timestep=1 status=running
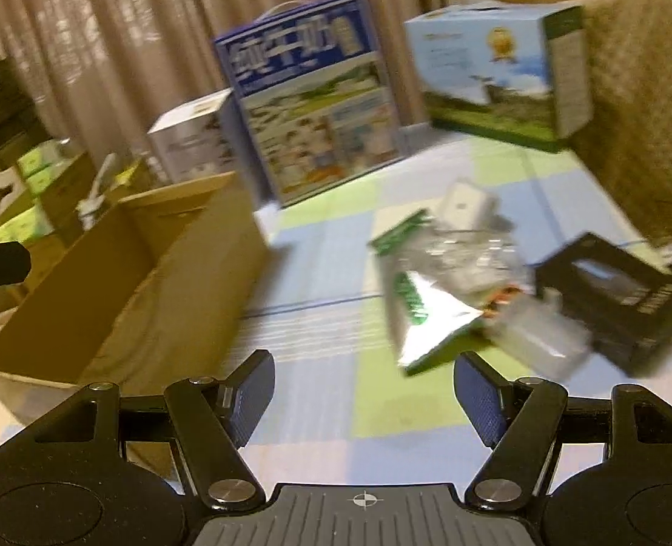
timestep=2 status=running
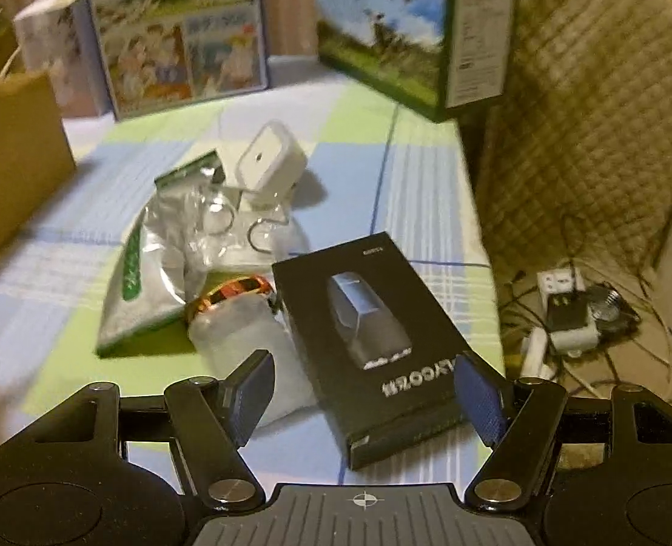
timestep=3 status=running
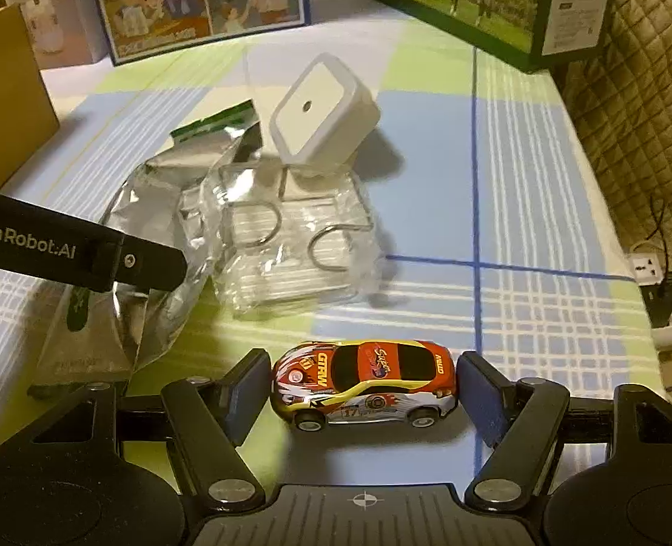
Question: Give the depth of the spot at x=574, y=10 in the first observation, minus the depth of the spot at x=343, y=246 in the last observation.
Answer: 11.1 in.

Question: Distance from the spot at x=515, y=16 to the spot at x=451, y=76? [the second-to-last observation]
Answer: 4.7 in.

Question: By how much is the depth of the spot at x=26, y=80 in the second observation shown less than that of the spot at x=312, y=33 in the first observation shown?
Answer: 7.5 in.

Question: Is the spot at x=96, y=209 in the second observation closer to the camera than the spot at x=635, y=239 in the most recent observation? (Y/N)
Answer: Y.

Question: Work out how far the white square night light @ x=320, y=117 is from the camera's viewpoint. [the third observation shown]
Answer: 9.5 in.

